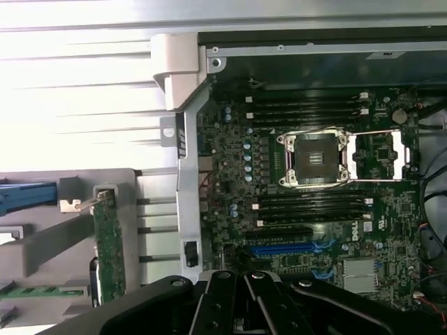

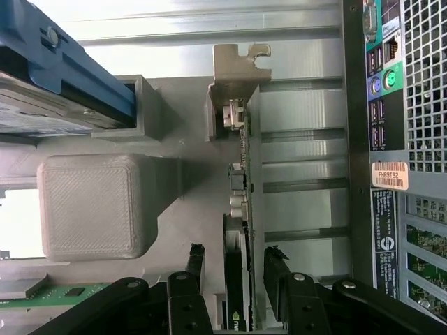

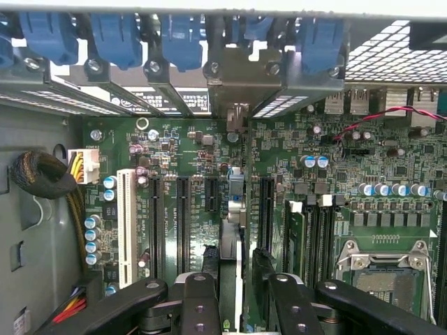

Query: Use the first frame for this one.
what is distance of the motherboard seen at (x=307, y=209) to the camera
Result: 36.3 centimeters
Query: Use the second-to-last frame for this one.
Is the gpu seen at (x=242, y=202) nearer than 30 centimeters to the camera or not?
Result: Yep
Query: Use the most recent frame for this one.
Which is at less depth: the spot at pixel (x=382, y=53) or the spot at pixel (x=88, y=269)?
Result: The spot at pixel (x=382, y=53)
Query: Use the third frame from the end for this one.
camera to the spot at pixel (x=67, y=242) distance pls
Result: 30.8 centimeters
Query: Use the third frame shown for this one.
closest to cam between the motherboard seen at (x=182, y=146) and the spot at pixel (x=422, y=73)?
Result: The spot at pixel (x=422, y=73)
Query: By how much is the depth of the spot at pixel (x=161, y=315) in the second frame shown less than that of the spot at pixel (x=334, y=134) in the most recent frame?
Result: 11.1 centimeters
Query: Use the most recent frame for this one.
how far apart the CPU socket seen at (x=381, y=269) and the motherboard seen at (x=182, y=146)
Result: 18.0 centimeters
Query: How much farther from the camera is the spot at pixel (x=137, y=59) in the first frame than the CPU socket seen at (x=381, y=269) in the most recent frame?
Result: 15.7 centimeters
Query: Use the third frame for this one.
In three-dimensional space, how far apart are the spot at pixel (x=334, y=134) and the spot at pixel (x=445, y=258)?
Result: 13.2 centimeters
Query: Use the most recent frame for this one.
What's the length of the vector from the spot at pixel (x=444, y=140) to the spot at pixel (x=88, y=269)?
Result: 28.8 centimeters
